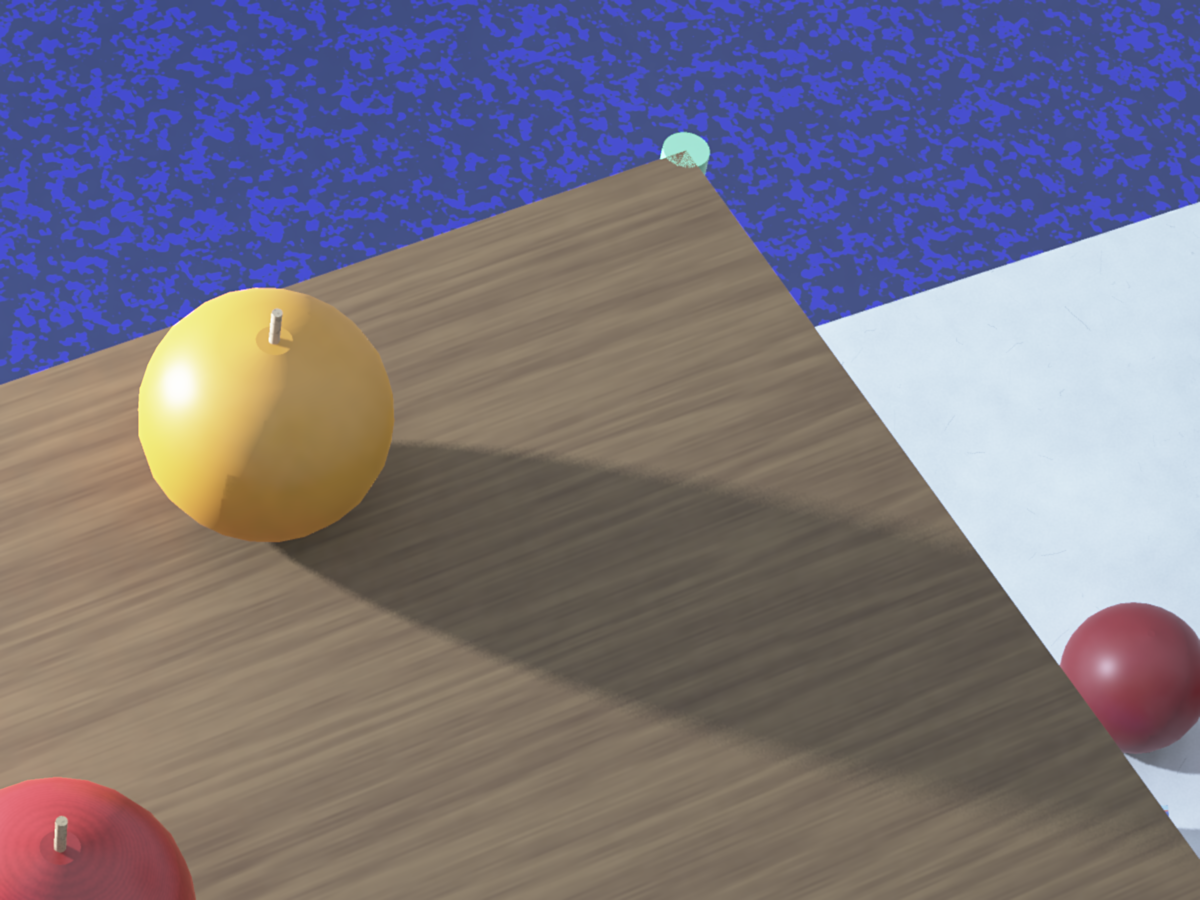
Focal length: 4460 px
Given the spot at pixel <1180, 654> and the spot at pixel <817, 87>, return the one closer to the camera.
The spot at pixel <1180, 654>, it seems.
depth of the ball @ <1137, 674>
Its depth is about 1.65 m.
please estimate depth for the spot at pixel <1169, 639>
The camera is 1.65 m from the spot at pixel <1169, 639>.
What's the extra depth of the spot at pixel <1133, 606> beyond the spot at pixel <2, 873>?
About 0.72 m.
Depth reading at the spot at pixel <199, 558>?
1.07 m from the camera.
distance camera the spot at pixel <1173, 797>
1.68 m or so.
